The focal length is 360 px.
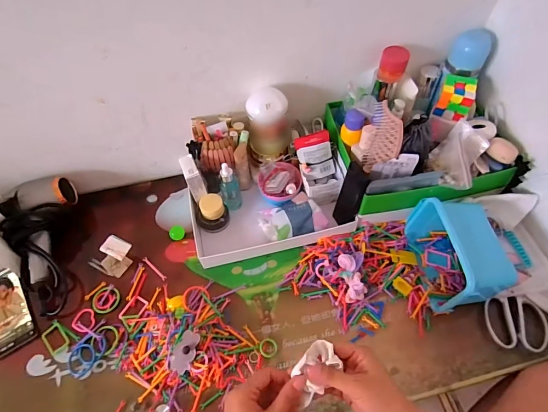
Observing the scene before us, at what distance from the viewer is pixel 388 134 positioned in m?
0.554

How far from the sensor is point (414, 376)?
1.810 feet

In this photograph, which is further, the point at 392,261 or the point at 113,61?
the point at 392,261

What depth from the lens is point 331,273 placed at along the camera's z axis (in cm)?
62.7

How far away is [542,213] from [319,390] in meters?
0.502

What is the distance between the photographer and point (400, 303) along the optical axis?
2.010 feet

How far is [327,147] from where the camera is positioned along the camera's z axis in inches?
26.18

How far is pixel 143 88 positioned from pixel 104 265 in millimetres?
323

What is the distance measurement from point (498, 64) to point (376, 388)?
0.582 metres

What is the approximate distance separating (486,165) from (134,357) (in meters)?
0.672

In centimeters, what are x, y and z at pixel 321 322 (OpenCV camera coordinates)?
(8.1, 20.0, 60.7)

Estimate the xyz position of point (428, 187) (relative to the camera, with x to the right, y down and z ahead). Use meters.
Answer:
(0.262, -0.031, 0.601)

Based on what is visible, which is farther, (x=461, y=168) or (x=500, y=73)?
(x=500, y=73)

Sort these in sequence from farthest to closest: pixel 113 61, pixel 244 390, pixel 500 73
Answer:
pixel 500 73 → pixel 113 61 → pixel 244 390

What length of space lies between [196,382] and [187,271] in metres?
0.191

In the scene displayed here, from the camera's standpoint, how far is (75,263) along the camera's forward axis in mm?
717

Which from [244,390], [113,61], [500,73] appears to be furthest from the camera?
[500,73]

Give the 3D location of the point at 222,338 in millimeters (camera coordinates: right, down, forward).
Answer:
(-84, 217, 581)

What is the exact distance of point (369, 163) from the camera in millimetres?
617

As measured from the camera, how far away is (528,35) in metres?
0.559

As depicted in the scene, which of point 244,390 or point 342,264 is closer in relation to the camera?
point 244,390

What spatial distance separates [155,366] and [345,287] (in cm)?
33.4

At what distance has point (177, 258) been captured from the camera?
674mm
